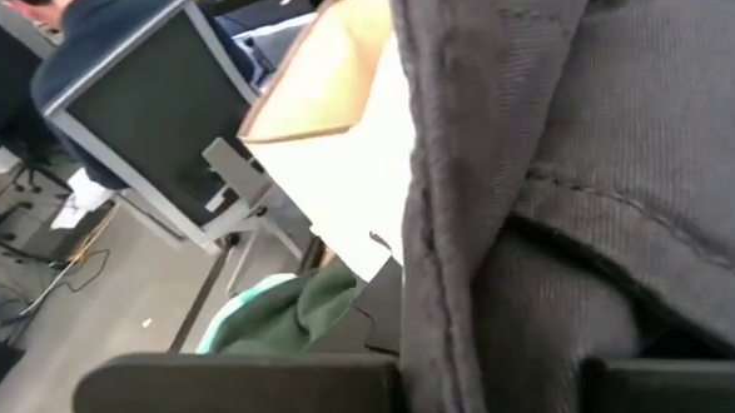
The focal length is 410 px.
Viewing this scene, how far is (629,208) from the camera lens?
0.212ft

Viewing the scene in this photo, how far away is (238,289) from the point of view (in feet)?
6.121

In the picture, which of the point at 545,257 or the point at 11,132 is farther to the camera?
the point at 11,132

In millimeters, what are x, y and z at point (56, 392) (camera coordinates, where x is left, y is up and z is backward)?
(1492, -893, -1944)

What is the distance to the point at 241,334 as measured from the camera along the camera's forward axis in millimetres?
340

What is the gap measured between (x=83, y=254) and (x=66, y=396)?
1090 mm

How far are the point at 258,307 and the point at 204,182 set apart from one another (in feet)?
3.739

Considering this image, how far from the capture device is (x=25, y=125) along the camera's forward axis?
3419 millimetres

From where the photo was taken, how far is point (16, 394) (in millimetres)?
2058

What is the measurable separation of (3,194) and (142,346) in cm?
291.6

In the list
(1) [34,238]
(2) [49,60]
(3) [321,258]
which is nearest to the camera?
(3) [321,258]

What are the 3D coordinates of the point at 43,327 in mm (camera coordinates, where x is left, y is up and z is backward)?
(1884, -702, -2353)

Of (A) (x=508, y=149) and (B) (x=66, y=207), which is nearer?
(A) (x=508, y=149)

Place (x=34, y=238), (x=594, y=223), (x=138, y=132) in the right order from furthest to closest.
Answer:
(x=34, y=238) > (x=138, y=132) > (x=594, y=223)

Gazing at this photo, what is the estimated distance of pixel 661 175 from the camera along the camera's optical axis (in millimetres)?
67

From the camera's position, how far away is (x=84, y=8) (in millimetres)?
1015

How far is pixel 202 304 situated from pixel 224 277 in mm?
158

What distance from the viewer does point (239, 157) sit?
1.442 meters

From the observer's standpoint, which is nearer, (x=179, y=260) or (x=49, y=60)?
(x=49, y=60)

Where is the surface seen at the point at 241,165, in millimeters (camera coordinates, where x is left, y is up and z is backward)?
(452, 146, -1457)

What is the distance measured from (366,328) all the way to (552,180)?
4.1 cm

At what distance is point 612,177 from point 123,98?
1246 millimetres

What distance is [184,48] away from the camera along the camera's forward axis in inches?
46.10
